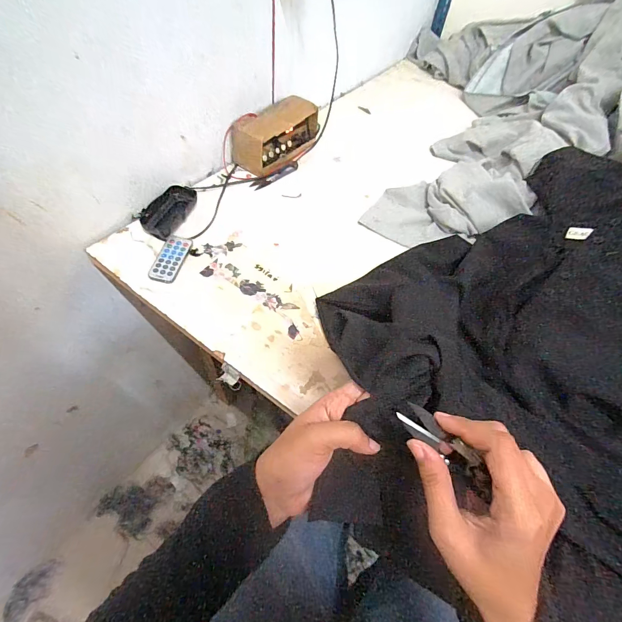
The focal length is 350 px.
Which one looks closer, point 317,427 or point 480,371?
point 317,427

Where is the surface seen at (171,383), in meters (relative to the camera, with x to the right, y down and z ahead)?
(-0.381, 0.197, 0.950)

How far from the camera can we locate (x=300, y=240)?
0.59m

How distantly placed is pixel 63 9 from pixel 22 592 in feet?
3.92

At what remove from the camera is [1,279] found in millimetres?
468

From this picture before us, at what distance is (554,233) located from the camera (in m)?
0.51

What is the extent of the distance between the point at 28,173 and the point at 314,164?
0.46 metres

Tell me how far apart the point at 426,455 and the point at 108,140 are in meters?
0.54

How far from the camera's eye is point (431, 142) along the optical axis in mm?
776

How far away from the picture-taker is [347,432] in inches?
10.49

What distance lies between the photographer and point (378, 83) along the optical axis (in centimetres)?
93.7

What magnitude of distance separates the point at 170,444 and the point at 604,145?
131.0 cm

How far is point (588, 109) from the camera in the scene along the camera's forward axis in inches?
27.92

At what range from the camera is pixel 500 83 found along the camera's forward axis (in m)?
0.87

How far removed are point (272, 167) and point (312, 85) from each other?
22.9cm

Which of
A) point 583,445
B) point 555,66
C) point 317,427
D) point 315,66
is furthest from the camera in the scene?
point 555,66

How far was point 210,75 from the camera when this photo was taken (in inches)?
21.24

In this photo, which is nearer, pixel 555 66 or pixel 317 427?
pixel 317 427

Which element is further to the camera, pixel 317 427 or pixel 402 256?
pixel 402 256

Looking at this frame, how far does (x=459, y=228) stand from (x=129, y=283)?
541mm

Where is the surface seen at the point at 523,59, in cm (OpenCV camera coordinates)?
(51.1, -60.4, 83.8)

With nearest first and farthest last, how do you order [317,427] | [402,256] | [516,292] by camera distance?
1. [317,427]
2. [516,292]
3. [402,256]

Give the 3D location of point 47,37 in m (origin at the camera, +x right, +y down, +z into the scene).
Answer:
(-0.279, -0.290, 0.369)
